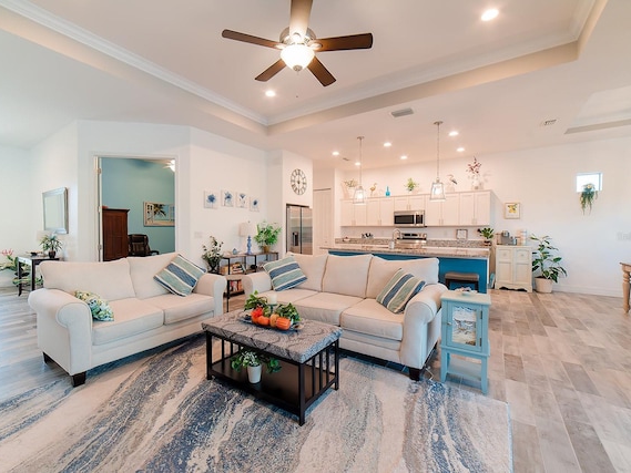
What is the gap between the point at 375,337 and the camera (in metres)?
2.70

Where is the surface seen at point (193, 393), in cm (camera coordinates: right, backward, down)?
(-96, -225, 124)

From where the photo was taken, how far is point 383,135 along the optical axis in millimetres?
5239

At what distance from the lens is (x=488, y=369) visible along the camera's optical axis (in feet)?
9.12

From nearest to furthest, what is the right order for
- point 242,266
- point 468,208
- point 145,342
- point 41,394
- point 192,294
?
1. point 41,394
2. point 145,342
3. point 192,294
4. point 242,266
5. point 468,208

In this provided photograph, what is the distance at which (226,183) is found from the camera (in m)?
5.42

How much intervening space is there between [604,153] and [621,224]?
4.49 ft

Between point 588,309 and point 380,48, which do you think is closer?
point 380,48

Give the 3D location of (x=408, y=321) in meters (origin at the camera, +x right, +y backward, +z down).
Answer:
(0.79, -2.52, 0.73)

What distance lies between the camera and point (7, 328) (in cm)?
350

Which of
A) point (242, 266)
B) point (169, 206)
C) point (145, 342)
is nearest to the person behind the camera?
point (145, 342)

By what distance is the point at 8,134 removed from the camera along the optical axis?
5.11 metres

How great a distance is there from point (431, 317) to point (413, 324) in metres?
0.16

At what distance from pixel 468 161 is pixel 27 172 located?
989cm

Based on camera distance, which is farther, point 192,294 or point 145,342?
point 192,294

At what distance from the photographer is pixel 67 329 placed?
7.44ft

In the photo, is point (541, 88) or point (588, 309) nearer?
point (541, 88)

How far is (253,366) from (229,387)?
1.18ft

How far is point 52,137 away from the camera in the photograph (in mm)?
5091

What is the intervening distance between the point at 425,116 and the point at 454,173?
3.26m

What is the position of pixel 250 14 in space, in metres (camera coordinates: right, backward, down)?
(-0.62, -2.69, -2.06)

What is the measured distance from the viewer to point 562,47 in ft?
10.0

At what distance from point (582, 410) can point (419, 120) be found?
3.83 m
